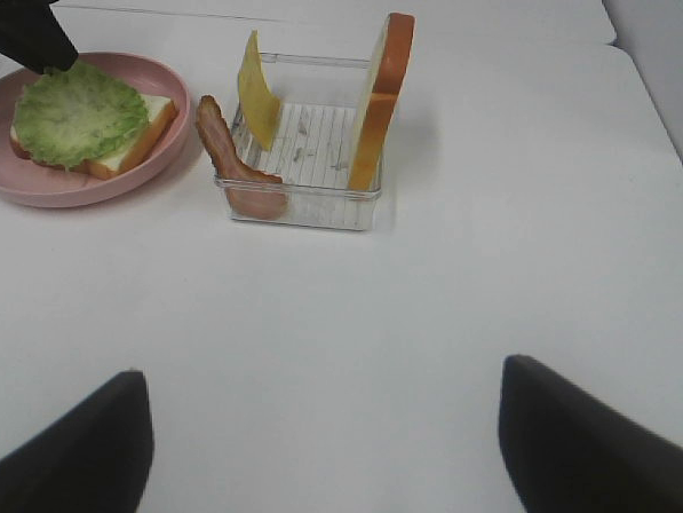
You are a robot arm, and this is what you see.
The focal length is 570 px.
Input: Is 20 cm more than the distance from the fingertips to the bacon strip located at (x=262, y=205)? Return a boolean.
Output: false
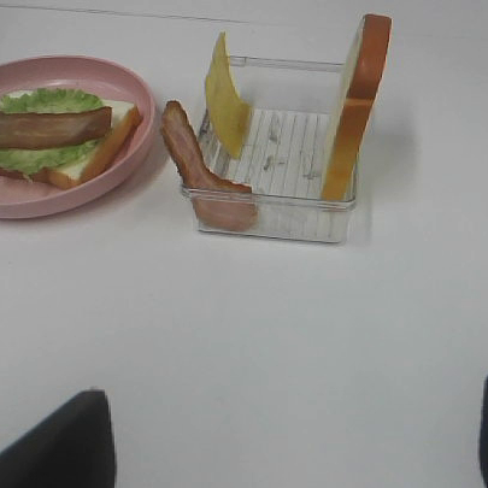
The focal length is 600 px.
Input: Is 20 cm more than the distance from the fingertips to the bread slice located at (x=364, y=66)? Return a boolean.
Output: false
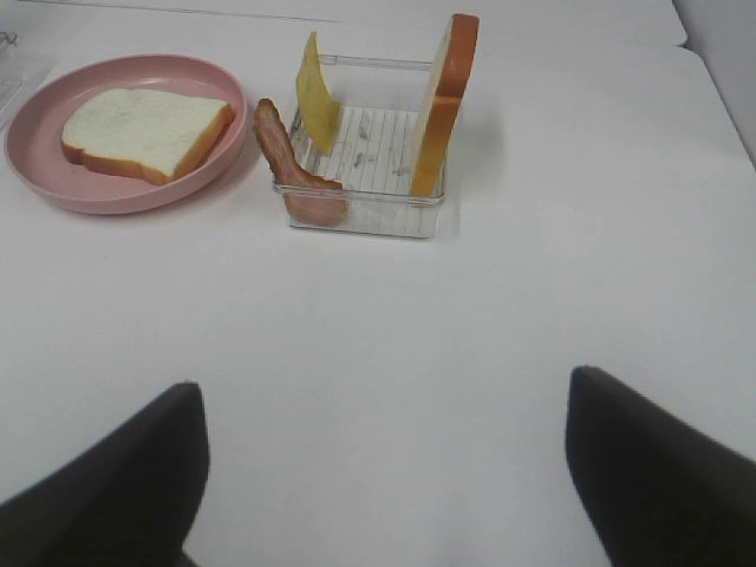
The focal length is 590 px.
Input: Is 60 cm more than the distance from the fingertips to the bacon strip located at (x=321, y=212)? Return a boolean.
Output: true
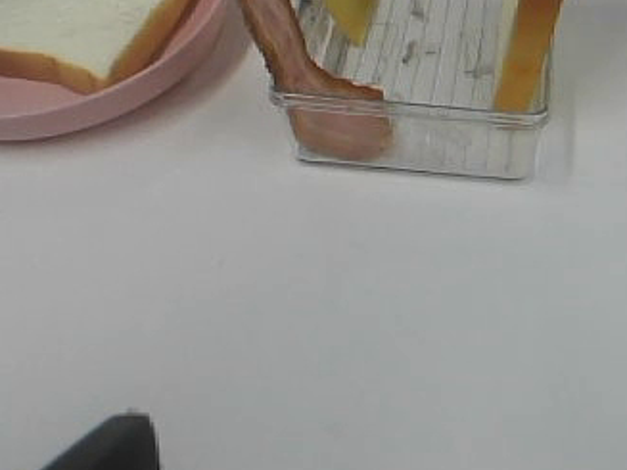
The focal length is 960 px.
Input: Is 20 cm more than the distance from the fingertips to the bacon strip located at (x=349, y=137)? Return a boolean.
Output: false
